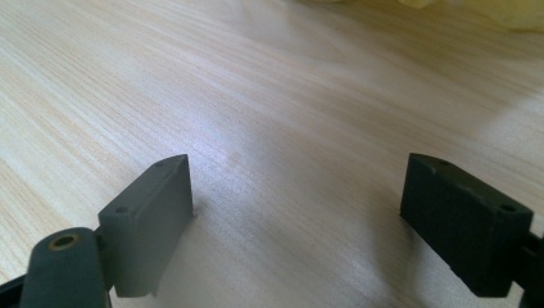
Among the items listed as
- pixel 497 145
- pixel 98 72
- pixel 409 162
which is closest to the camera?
pixel 409 162

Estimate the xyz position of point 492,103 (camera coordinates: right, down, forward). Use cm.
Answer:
(10.2, -2.3, 12.8)

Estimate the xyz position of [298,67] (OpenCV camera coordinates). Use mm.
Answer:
(13, -43, 140)

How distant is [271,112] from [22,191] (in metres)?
0.10

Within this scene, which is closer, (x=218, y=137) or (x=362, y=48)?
(x=218, y=137)

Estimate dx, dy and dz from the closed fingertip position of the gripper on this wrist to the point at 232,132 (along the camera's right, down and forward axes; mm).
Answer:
(-26, -16, 9)

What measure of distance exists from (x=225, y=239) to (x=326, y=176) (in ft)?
0.15

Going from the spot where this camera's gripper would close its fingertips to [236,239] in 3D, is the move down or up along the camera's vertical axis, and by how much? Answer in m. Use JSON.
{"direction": "down", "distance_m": 0.024}

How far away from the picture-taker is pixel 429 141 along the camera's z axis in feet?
0.39

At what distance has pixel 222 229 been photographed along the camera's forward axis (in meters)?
0.10

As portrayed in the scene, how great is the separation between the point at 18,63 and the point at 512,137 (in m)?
0.24

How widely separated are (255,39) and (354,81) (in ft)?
0.19

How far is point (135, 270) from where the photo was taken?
62mm

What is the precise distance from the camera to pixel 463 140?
4.68 inches

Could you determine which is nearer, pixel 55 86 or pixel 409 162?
pixel 409 162

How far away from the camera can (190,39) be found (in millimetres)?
150

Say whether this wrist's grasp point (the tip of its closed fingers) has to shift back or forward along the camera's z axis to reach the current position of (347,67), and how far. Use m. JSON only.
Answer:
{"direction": "forward", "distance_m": 0.027}

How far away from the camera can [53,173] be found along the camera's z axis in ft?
0.37

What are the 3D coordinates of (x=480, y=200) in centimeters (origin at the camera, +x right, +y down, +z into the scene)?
(4.7, 1.1, 6.2)

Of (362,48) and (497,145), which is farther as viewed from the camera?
(362,48)

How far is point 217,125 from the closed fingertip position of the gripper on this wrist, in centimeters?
3.9

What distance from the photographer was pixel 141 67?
14.0 centimetres

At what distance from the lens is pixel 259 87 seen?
0.13m

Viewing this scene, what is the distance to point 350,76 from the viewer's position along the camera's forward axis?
0.14 meters

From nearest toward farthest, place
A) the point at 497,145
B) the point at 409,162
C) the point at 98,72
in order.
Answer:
the point at 409,162, the point at 497,145, the point at 98,72

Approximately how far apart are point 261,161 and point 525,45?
154 millimetres

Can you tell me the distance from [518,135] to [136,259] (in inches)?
5.99
